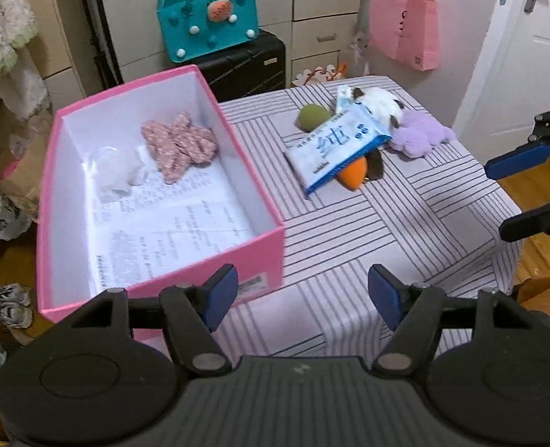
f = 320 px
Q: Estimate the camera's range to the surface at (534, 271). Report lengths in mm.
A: 975
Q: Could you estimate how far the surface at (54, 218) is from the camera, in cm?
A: 26.3
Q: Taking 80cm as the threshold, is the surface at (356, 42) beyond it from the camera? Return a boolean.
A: true
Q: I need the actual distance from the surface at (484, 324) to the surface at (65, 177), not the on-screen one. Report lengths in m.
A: 0.403
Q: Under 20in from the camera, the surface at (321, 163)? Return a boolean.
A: true
